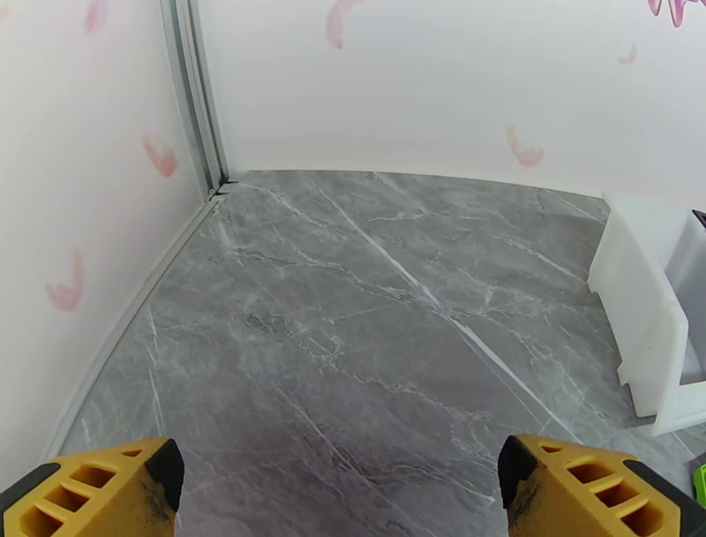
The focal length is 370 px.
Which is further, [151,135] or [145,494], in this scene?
[151,135]

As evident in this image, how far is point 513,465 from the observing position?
0.082 meters

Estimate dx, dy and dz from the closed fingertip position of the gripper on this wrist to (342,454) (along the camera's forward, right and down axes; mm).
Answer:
(97, -3, 47)

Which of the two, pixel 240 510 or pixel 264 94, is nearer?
pixel 240 510

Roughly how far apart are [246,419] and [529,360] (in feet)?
0.608

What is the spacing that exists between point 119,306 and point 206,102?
0.902 ft

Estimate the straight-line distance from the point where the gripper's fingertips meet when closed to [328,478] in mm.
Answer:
104

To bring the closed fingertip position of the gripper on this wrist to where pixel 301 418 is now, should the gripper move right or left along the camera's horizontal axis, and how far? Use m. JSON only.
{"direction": "left", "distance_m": 0.027}

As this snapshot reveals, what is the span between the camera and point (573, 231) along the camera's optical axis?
31.9 centimetres

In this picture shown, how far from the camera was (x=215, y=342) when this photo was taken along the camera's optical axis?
25.2 cm

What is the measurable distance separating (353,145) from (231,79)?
0.181 meters

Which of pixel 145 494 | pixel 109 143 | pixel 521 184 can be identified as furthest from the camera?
pixel 521 184

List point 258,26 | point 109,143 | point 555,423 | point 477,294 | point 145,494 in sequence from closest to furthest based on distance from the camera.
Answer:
point 145,494 < point 555,423 < point 477,294 < point 109,143 < point 258,26

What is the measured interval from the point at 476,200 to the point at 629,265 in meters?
0.193

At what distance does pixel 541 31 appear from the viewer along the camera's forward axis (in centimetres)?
28.5

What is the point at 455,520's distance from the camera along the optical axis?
5.97 inches

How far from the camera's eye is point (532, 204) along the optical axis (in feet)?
1.174

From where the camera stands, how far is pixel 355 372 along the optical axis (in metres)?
0.228

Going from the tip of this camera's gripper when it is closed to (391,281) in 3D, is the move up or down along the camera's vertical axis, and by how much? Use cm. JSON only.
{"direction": "up", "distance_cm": 4.8}

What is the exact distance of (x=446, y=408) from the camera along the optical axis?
0.665ft

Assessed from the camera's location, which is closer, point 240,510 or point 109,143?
point 240,510

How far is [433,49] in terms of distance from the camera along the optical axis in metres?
0.337

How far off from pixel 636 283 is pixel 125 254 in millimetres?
463

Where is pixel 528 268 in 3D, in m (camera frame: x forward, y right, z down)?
(0.284, 0.157, -0.010)

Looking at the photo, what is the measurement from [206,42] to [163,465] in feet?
1.539

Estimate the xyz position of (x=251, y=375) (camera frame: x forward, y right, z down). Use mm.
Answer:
(229, -59, 62)

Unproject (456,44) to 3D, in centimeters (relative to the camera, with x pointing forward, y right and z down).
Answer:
(32.6, 12.4, -25.8)
